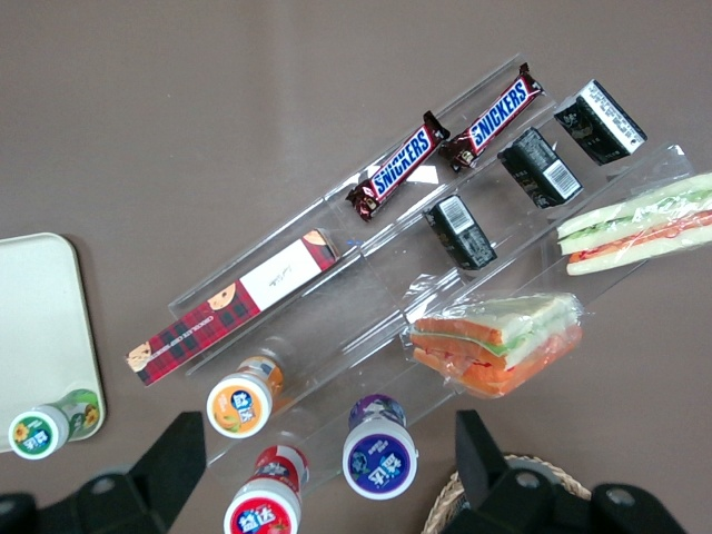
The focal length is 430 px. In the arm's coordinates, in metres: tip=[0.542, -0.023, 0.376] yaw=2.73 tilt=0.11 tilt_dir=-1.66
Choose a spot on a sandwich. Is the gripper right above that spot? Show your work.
Sandwich: pixel (669, 219)
Spot straight below the gripper: (366, 302)
Offset right in the image: about 0.235 m
Offset up in the image: about 0.081 m
Image right, in the arm's axes = (cos(yaw), sin(yaw)) = (cos(2.73), sin(2.73)) = (-0.916, 0.400)
Image up, in the arm's axes = (-sin(yaw), cos(yaw)) = (-0.400, -0.916)
Move = offset right * image right + offset up * image up = 0.235 * (-0.916, 0.400) + 0.081 * (-0.400, -0.916) = (-0.248, 0.020) m
Target = tip + move = (0.542, -0.023) + (-0.248, 0.020) = (0.294, -0.003) m
Length of the move = sqrt((-0.248)^2 + 0.020^2) = 0.249 m
Lined up (within 0.02 m)? 0.249 >= 0.02, so no
